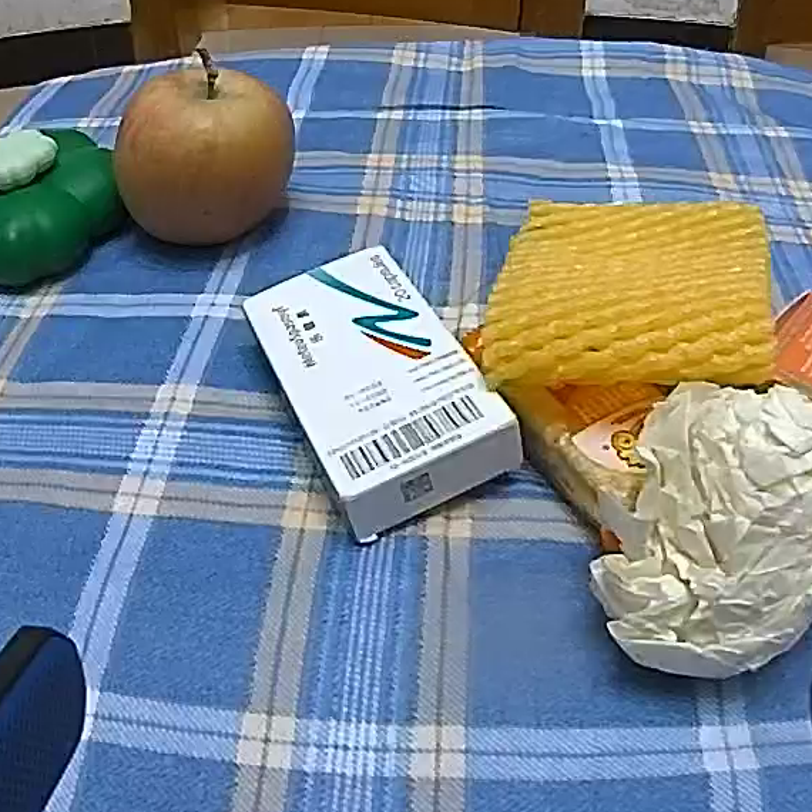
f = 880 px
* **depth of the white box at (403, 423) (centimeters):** 22.3
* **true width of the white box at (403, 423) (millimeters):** 47
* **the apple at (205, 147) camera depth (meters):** 0.285
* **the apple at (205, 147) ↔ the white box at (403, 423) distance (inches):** 5.2
